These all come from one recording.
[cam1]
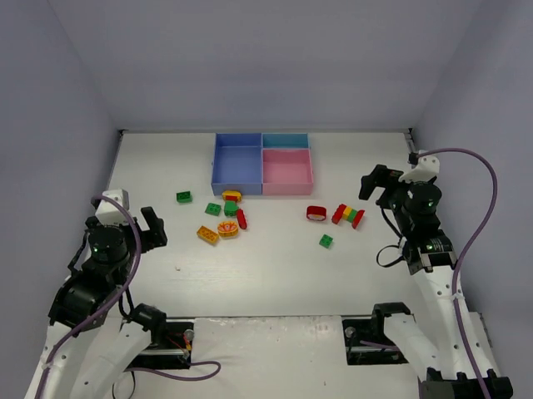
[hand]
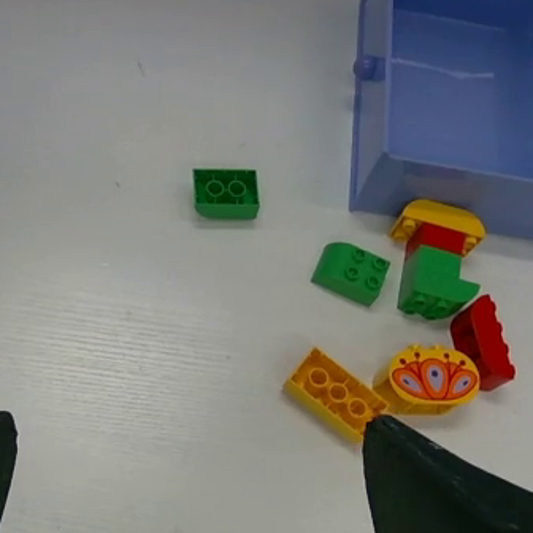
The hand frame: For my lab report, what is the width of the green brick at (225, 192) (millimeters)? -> 47
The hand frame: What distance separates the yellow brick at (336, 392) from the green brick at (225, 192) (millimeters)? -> 163
